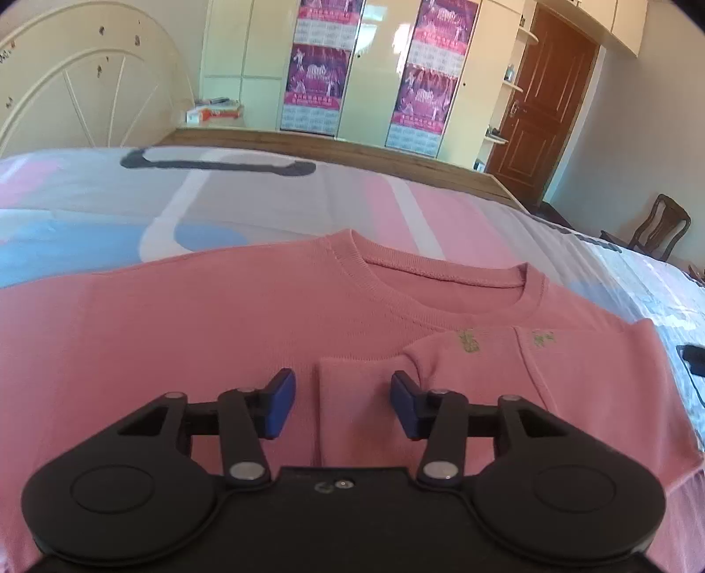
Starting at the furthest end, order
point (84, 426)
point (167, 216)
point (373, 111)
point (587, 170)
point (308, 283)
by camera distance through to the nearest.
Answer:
point (587, 170) > point (373, 111) > point (167, 216) > point (308, 283) > point (84, 426)

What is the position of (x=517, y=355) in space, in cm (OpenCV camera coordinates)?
(12.2, 4.1, 21.0)

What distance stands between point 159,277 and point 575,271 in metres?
0.44

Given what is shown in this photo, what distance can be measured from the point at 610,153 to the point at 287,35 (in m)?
2.83

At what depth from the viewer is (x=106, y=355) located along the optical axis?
14.4cm

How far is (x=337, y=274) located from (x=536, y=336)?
16.4 cm

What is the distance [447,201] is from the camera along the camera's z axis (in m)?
0.39

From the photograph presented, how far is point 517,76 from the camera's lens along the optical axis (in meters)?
2.10

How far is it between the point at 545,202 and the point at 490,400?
3.65m

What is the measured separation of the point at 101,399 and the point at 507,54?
2.74 m

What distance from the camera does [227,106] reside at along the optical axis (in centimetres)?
182.1

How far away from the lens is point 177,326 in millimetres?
170

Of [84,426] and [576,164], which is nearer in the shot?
[84,426]

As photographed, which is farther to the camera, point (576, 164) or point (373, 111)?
point (576, 164)

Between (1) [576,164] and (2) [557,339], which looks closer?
(2) [557,339]

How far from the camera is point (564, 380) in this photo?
19.9 cm

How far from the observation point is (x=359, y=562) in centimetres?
4.0

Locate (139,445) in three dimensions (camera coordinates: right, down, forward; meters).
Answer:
(-0.050, 0.035, 0.061)

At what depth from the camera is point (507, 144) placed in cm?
255.6

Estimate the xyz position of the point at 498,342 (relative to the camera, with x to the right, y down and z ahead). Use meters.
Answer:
(0.108, 0.032, 0.215)

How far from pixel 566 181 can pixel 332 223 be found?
3.45 meters

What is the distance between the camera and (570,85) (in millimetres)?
2070

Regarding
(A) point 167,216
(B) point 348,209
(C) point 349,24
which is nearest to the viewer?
(A) point 167,216
